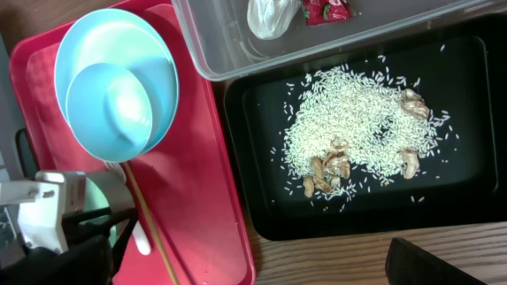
From the fingertips, the distance to the black tray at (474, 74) comes to three hundred six millimetres.
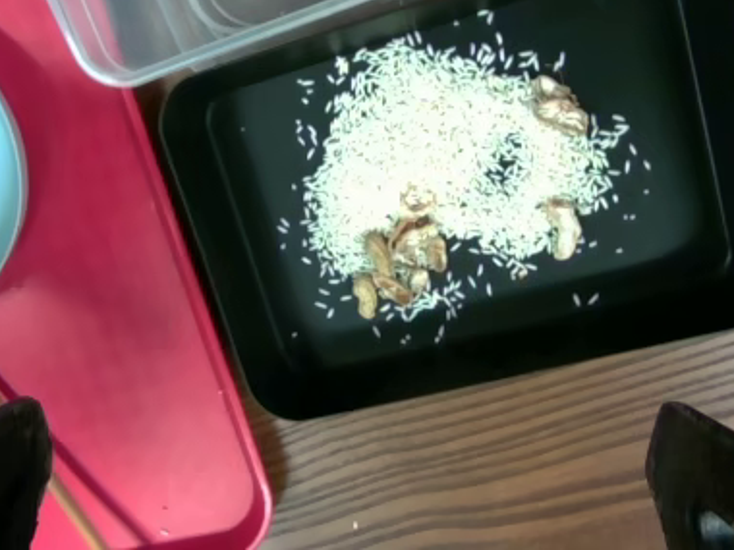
From the fingertips, the distance to the black tray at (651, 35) comes to two hundred eighty-three millimetres.
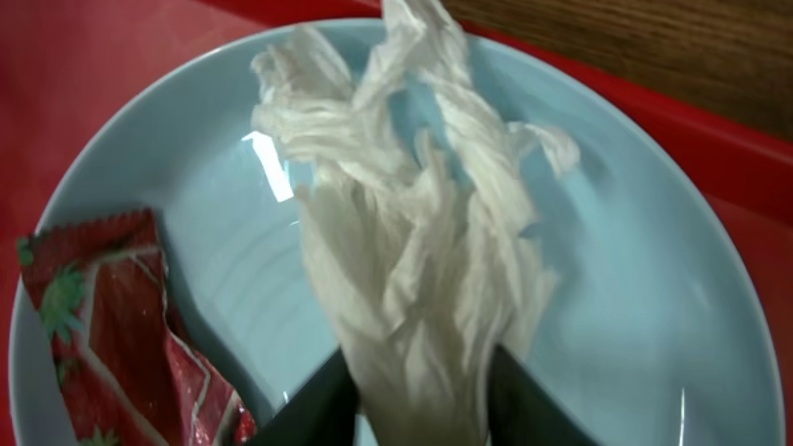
From the fingertips, the distance to the wrapper comes to seventy-six millimetres.
